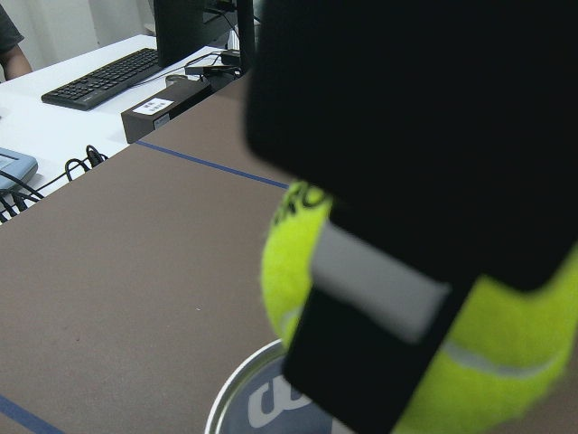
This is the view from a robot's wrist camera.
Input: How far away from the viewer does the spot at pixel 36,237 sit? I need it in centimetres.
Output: Maybe 50.3 centimetres.
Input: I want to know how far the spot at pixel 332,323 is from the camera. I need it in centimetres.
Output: Estimated at 6.7 centimetres.
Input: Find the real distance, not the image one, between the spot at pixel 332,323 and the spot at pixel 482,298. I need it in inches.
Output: 1.1 inches
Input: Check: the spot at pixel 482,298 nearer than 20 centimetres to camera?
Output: yes
